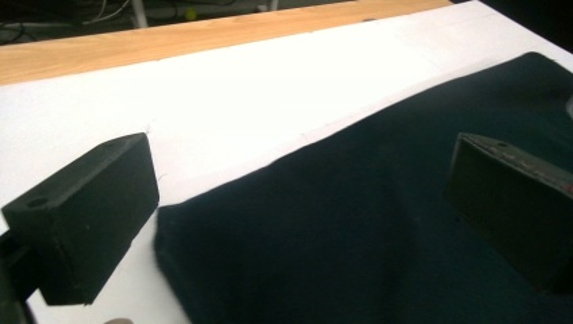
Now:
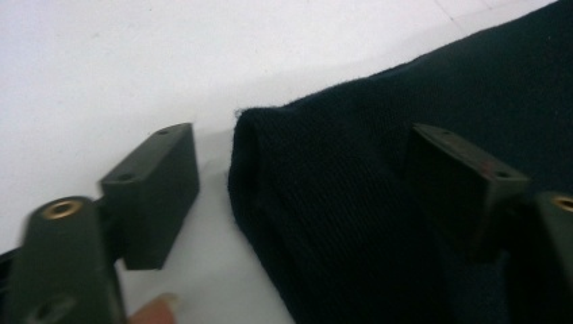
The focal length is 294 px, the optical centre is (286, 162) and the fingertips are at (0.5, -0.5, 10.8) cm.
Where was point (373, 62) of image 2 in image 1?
[246, 166]
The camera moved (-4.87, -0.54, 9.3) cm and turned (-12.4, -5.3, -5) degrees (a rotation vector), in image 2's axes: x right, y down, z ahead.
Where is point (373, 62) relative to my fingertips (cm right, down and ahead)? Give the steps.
Same point in image 1: (246, 166)
Lens distortion: small
Without the rotation = (246, 166) rotated by (12.4, 5.3, 5) degrees = (276, 99)
Disparity in x = 276 - 373 = -97 px
Pixels from centre = 276 - 286 = -10 px
Depth = (focal length * move right - pixels from centre * move ahead) / disparity = (294 * (-4.87) - (-10) * 9.3) / (-97) = (-1431.78 - (-93)) / (-97) = -1338.78 / (-97) = 13.8 cm
Right of the camera = (x - centre x) * depth / focal length = (373 - 286) * 13.8 / 294 = 4.1 cm
Down from the camera = (y - centre y) * depth / focal length = (62 - 162) * 13.8 / 294 = -4.7 cm
Offset = (right, down, depth) - fingertips = (4.1, -4.7, 13.8) - (0.5, -0.5, 10.8) = (3.6, -4.2, 3.0) cm
Between the fingers? no
